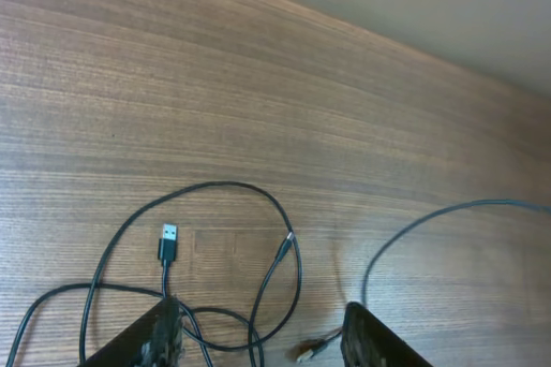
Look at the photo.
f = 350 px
up or down in the picture so the gripper points at the small connector located at [310, 350] Down
If we only count the gripper's forward direction, how far is the small connector located at [310, 350] from the fingertips? A rough figure will do. Say it as you would aloud. Fifteen centimetres
Which side would I find the small connector located at [310, 350] on relative to my fingers, left or right? Right
how far is the USB plug located at [168, 241] off the gripper centerline, left or right? A rough figure will do. Say it as you would aloud. Eight centimetres to the left
From the tips of the fingers, how far forward along the approach axis is the USB plug located at [168, 241]? A rough figure will do. Say it as you would aloud. Seventeen centimetres
